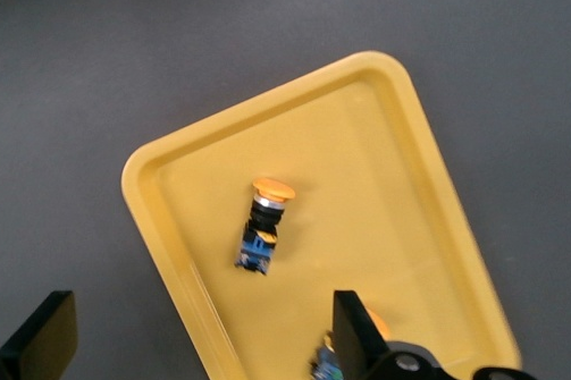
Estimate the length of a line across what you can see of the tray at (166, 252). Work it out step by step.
Physical size ≈ 26.6 cm
Edge pixels: (180, 315), (458, 202)
Size in the image = sqrt((458 - 180)^2 + (315 - 202)^2) = 300 px
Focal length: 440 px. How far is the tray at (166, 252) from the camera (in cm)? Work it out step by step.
Distance = focal length * physical size / size in the image = 440 * 26.6 / 300 = 39.0 cm
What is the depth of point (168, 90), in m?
0.41
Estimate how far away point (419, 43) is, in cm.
38.9
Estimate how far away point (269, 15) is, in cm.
39.5
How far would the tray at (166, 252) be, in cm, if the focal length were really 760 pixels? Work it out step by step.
Distance = focal length * physical size / size in the image = 760 * 26.6 / 300 = 67.4 cm
